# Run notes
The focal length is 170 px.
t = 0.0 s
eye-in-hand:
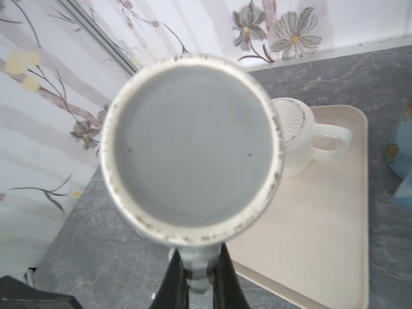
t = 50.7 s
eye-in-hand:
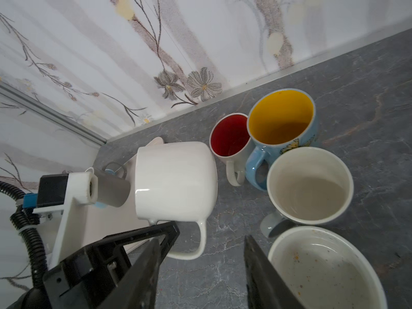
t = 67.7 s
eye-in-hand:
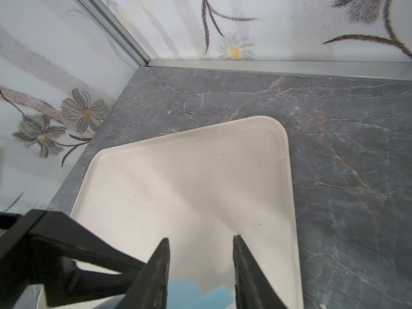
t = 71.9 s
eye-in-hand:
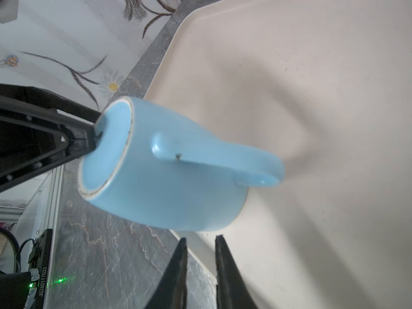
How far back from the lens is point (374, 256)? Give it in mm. 97
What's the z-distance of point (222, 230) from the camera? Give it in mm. 152
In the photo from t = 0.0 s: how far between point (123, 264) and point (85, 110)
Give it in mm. 514
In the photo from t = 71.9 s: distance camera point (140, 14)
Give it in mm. 372
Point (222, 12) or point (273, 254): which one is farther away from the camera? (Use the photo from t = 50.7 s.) point (222, 12)
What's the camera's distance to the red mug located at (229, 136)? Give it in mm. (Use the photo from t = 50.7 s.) 349
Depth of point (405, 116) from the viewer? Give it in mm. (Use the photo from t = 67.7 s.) 156
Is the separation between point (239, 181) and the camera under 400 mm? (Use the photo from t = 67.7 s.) Yes
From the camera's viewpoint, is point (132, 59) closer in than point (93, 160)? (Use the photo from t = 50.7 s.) Yes
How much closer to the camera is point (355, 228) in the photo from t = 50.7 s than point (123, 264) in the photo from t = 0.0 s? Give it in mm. 135
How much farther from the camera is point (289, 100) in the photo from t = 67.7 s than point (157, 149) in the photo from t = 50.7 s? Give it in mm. 32
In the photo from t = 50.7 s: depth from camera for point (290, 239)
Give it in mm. 196
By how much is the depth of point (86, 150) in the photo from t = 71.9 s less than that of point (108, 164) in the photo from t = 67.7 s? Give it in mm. 245
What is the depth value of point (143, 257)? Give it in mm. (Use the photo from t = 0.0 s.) 356
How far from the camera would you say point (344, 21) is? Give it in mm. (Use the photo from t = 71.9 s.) 142
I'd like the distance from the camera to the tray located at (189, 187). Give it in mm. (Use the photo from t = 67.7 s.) 234
